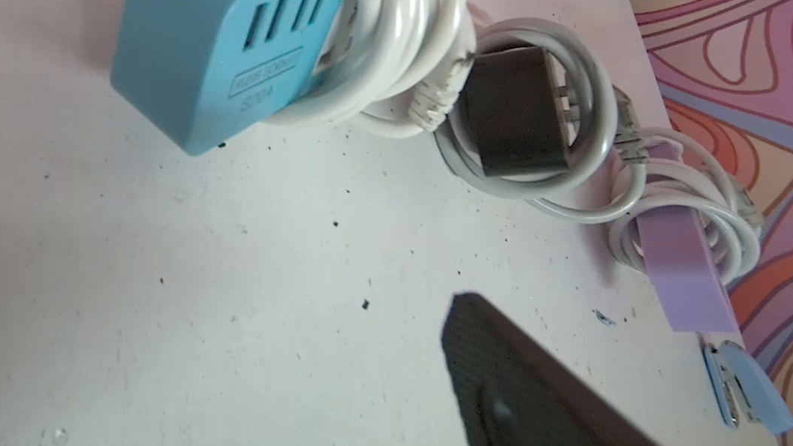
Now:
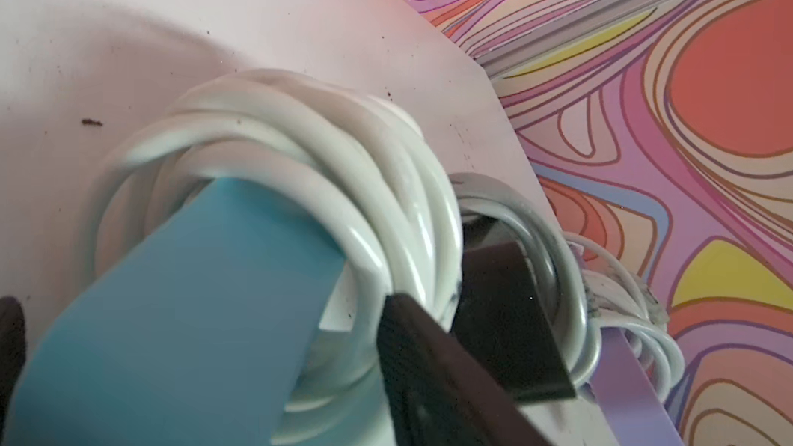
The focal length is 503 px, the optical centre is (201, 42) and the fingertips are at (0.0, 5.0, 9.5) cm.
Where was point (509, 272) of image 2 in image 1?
[526, 67]
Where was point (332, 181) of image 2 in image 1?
out of view
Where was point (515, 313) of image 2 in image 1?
[524, 109]
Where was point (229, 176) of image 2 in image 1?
out of view
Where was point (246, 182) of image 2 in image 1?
out of view
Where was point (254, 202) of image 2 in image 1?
out of view
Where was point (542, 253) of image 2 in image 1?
[584, 83]
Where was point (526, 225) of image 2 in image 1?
[571, 56]
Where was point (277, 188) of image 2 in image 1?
out of view
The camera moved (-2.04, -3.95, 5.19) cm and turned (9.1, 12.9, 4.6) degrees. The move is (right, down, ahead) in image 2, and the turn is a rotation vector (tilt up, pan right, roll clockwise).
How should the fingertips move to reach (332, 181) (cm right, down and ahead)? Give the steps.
In image 1: out of view, so can't triangulate
Depth by eye ~ 10.8 cm
Right of the camera ~ 2.8 cm
Down from the camera ~ 2.8 cm
From the fingertips = (right, down, depth) - fingertips = (2.8, 2.8, 10.8) - (0.0, 5.0, 9.5) = (2.8, -2.2, 1.3) cm
Between the fingers? no
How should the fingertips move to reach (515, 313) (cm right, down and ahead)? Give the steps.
In image 1: (524, 109)
Lens distortion: small
Corrected for the turn = (524, 109) rotated by (-9.1, -12.9, -4.6) degrees = (395, 161)
Shift in y = 161 - 313 = -152 px
Pixels from centre = 161 - 42 = 119 px
Depth = (focal length * move down - pixels from centre * move ahead) / shift = (503 * (-3.95) - 119 * 5.19) / (-152) = (-1986.85 - 617.61) / (-152) = -2604.46 / (-152) = 17.1 cm
Right of the camera ~ 10.6 cm
Down from the camera ~ 8.6 cm
From the fingertips = (right, down, depth) - fingertips = (10.6, 8.6, 17.1) - (0.0, 5.0, 9.5) = (10.6, 3.6, 7.6) cm
Between the fingers? no
